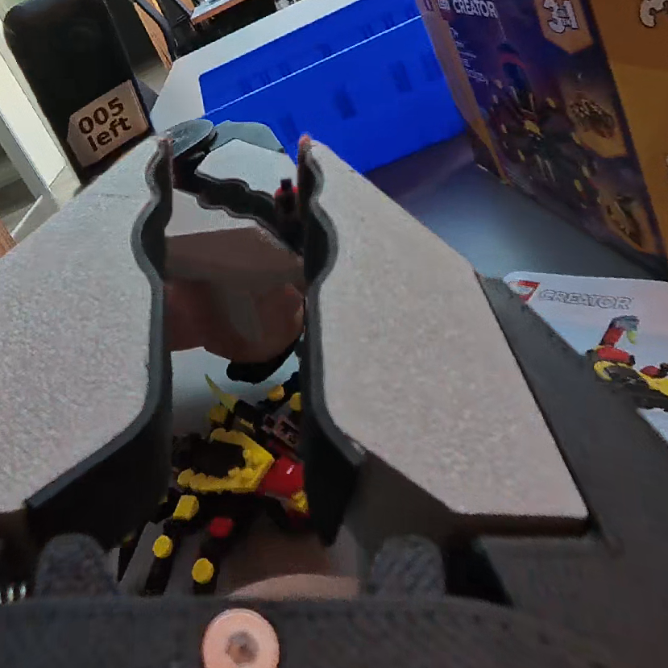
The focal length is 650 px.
Query: the surface at x=641, y=281 further than 700 millimeters from cam
Write 1 for yes and 0 for no.
Result: 0
Query: Find the depth of the surface at x=435, y=462. Answer in a sentence.
Result: Along the camera's viewing axis, the surface at x=435, y=462 is 75 millimeters out.
Query: Camera distance of the surface at x=516, y=336? Answer in a sentence.
Result: The estimated depth of the surface at x=516, y=336 from the camera is 90 millimeters.
Query: Find the distance between the surface at x=641, y=281 and the surface at x=300, y=628. Answer in a sentence.
Result: The direct distance between the surface at x=641, y=281 and the surface at x=300, y=628 works out to 284 millimeters.
